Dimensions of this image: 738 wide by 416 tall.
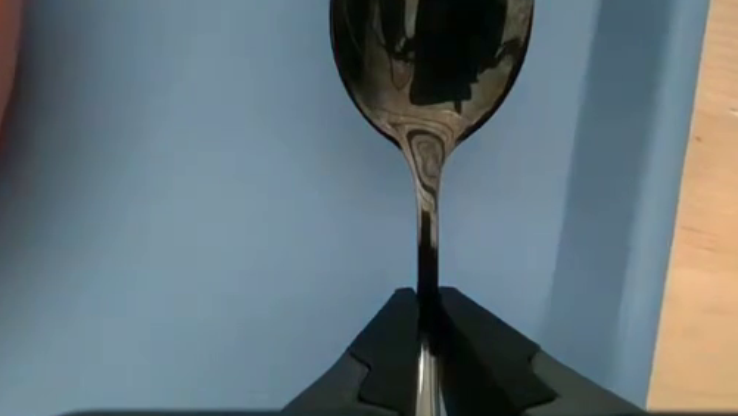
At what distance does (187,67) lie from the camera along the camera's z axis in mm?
149

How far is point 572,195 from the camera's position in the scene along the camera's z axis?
0.144 meters

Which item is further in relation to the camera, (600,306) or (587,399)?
(600,306)

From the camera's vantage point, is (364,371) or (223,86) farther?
(223,86)

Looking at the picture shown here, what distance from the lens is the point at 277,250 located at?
0.144 m

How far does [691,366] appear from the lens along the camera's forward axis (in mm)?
136

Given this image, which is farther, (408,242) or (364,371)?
(408,242)

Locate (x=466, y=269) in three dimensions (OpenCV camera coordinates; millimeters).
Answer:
(30, 19, 144)

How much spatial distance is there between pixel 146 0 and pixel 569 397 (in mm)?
158

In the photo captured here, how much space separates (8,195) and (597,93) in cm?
18.1

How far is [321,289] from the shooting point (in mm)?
143

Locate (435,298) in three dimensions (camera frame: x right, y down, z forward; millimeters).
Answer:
(14, 19, 100)

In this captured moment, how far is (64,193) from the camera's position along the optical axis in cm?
14.5

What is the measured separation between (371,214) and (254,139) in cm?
4.2

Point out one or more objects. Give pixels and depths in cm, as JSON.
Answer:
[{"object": "dark spoon", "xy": [430, 36], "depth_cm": 9.3}]

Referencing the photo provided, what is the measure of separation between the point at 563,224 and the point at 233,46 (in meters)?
0.115

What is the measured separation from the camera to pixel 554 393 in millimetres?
60

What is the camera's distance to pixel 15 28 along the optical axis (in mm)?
124
